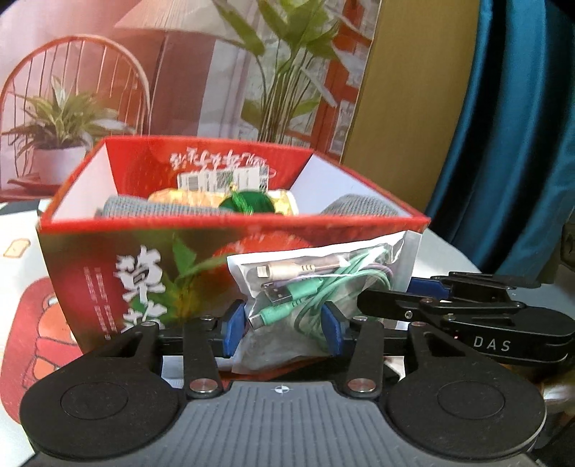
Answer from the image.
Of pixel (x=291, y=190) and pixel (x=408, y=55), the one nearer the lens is pixel (x=291, y=190).
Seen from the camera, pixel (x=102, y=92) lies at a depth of 15.7 inches.
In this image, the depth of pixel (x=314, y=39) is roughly 19.9 inches.
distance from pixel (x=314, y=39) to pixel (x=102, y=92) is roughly 19.5 inches
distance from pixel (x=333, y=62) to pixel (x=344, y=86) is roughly 2.8 inches
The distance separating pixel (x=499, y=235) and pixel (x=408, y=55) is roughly 20.5 inches.
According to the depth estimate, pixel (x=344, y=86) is 23.7 inches from the camera.
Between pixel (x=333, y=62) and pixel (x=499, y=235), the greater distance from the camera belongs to pixel (x=333, y=62).
